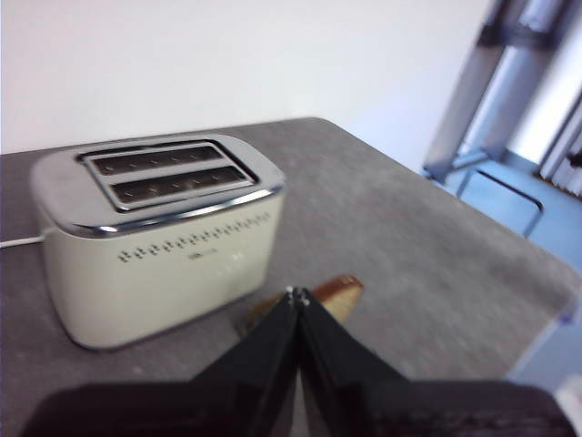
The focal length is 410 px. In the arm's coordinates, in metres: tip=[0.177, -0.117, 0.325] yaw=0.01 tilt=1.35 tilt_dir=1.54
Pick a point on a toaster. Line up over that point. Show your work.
Toaster: pixel (158, 225)
Spot straight below the gripper: below the picture
Gap right in the picture ≈ -0.104 m
Gap up in the picture ≈ 0.216 m
Picture right, in the arm's axes = (cos(yaw), sin(yaw)) = (cos(0.01), sin(0.01)) = (1.000, 0.010)
Picture up, in the arm's axes = (-sin(yaw), cos(yaw)) = (-0.010, 1.000)
Move = gap right · picture right + gap up · picture up = -0.104 · (1.000, 0.010) + 0.216 · (-0.010, 1.000) = (-0.106, 0.215) m
New position = tip + move = (0.177, -0.117) + (-0.106, 0.215) = (0.071, 0.098) m
Distance to move = √((-0.106)² + 0.215²) = 0.240 m
Lined up before moving (within 0.02 m)? 0.240 ≥ 0.02, so no
